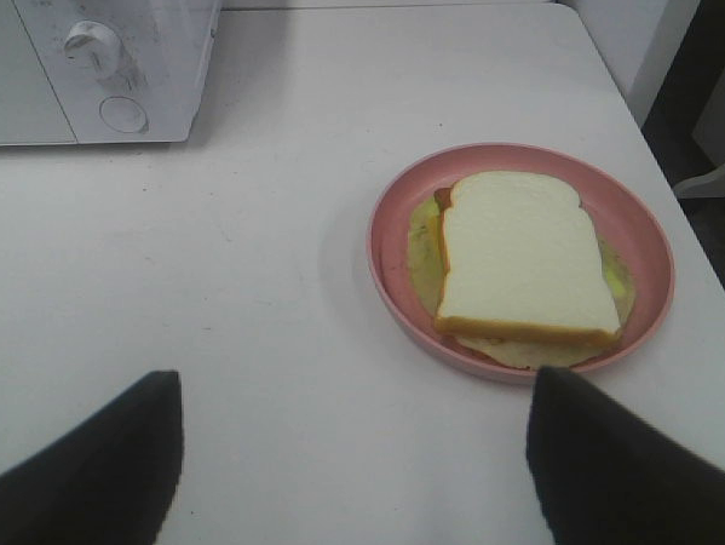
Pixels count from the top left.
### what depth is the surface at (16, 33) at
Approx. 16.9 inches

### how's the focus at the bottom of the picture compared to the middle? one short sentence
the dark shapes at the bottom are blurry, while the middle is fairly sharp.

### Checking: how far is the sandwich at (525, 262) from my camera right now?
Approx. 15.1 inches

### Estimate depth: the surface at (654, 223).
Approx. 17.0 inches

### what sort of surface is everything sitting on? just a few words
a plain white tabletop

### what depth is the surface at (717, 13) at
Approx. 64.6 inches

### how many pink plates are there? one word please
one

